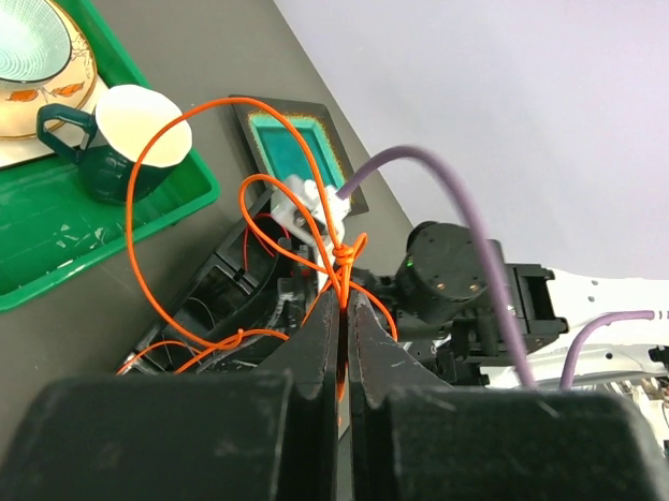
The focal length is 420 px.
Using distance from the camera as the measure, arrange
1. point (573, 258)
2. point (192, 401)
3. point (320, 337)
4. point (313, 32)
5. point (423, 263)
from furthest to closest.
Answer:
1. point (313, 32)
2. point (573, 258)
3. point (423, 263)
4. point (320, 337)
5. point (192, 401)

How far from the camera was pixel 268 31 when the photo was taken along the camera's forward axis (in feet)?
2.447

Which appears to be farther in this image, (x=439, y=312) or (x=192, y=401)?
(x=439, y=312)

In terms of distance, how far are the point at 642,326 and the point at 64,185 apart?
21.85 inches

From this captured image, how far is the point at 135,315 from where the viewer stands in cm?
42.7

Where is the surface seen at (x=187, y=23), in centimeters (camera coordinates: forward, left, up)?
(61.7, 21.8, 33.7)

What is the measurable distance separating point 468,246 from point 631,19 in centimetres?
52.8

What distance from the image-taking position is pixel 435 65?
72.5 cm

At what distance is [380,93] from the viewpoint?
79.3cm

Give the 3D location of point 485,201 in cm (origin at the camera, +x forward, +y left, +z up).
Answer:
(78.1, -28.4, 9.3)

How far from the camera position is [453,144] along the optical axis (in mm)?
765

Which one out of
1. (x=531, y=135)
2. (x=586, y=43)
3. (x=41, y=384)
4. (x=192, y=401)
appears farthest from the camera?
(x=531, y=135)

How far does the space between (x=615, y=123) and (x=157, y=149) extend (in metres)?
0.643

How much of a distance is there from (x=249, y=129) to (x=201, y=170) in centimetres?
15.7

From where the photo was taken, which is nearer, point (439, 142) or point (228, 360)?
point (228, 360)

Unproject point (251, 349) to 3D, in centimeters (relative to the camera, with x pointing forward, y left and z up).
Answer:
(32.5, 6.4, -7.6)

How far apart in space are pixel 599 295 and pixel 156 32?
62.0cm

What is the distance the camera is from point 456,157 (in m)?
0.772

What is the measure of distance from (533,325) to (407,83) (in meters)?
0.569

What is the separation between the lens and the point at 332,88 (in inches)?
33.08

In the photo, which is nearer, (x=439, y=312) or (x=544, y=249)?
(x=439, y=312)

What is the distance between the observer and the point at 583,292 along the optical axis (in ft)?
1.145

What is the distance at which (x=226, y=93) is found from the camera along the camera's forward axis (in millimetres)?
620
